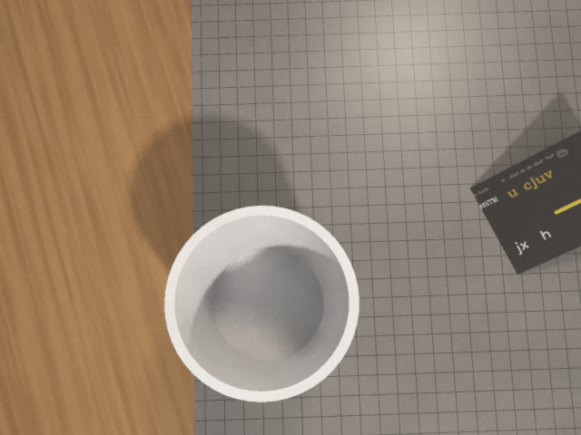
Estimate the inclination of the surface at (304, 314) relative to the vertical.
90 deg

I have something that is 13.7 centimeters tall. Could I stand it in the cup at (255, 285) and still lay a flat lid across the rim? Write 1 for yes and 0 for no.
0

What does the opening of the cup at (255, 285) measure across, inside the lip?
7.2 centimeters

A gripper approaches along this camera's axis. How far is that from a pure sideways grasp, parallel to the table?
81 deg

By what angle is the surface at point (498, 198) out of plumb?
66 deg

